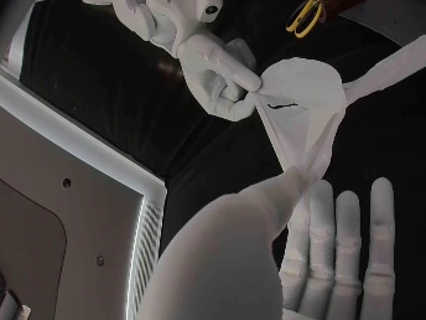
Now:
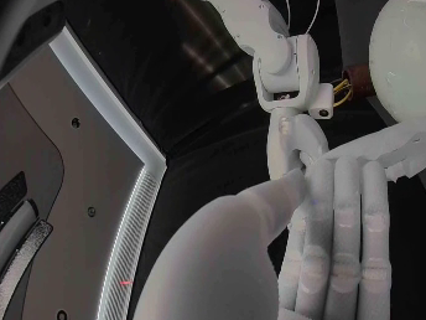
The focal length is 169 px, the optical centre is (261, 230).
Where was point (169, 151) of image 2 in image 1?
[166, 173]
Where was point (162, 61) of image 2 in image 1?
[132, 88]
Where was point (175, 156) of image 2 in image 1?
[173, 176]
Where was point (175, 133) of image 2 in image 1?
[166, 153]
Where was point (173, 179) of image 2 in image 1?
[175, 198]
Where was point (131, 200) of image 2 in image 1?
[138, 235]
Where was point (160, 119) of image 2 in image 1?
[148, 146]
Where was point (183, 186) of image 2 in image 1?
[183, 204]
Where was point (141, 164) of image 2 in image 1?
[140, 196]
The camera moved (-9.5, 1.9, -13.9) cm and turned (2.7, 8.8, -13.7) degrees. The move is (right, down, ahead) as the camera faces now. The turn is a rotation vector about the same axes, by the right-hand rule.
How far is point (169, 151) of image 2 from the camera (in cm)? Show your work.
Same point in image 1: (166, 173)
Lens distortion: too large to triangulate
Estimated depth ~ 145.8 cm
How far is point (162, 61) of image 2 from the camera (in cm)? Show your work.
Same point in image 1: (132, 88)
Lens distortion: too large to triangulate
Estimated depth ~ 86.2 cm
